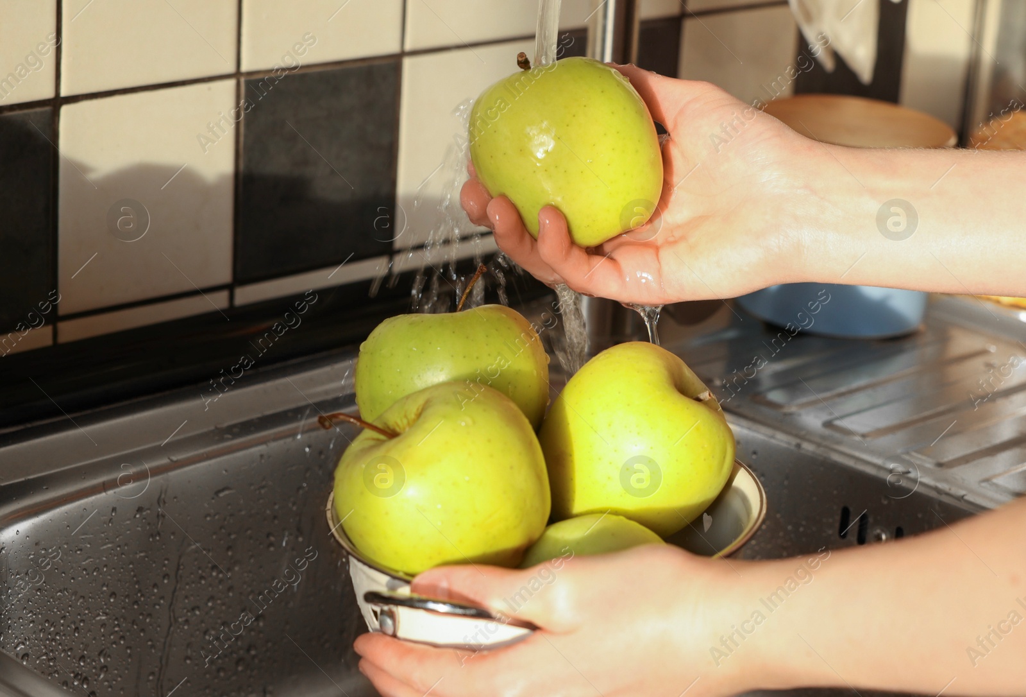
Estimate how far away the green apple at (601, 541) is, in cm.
101.6
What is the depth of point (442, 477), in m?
0.992
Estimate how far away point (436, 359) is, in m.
1.064
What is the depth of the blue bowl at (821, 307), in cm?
137.8
